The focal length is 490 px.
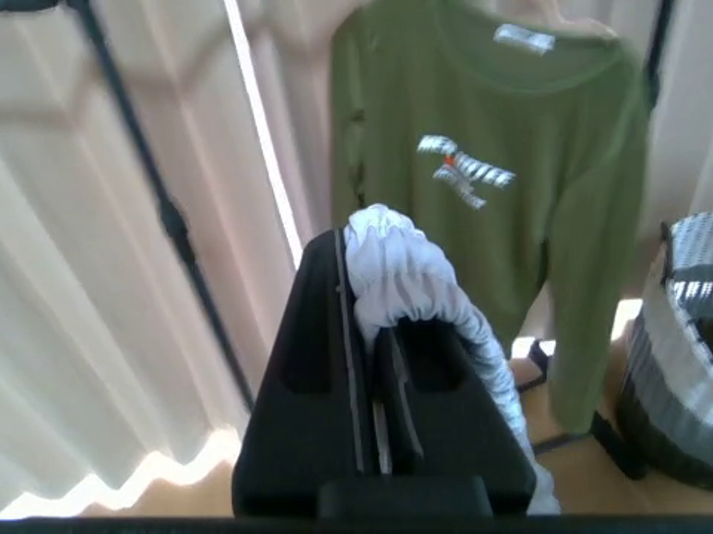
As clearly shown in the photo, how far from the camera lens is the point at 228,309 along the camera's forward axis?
1035 millimetres

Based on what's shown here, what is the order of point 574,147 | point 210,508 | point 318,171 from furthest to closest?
1. point 210,508
2. point 318,171
3. point 574,147

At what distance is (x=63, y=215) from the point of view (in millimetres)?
817

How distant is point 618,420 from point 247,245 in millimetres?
964

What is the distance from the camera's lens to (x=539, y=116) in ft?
2.090

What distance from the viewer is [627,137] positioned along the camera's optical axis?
61.1 cm

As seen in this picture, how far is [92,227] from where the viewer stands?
849 millimetres

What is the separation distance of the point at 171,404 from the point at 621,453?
3.518 feet

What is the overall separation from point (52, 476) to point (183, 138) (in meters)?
0.966

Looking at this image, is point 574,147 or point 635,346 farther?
point 635,346

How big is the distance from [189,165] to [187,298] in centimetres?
30.7

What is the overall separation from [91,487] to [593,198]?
1371 millimetres

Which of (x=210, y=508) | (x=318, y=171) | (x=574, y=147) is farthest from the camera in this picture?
(x=210, y=508)

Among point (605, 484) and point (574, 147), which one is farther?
point (605, 484)

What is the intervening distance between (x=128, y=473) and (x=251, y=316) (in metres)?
0.624

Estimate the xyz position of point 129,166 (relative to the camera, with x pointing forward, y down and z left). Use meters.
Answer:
(0.805, -0.175, 0.396)

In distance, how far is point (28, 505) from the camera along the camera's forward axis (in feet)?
3.876

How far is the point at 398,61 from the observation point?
27.15 inches

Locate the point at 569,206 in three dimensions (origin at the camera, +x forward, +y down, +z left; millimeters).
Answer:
(706, -85, -298)

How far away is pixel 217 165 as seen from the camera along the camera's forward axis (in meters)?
0.849

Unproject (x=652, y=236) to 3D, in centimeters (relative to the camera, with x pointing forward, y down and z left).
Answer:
(115.6, -6.9, -67.3)

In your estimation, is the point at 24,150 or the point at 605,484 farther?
the point at 605,484

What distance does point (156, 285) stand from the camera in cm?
96.2
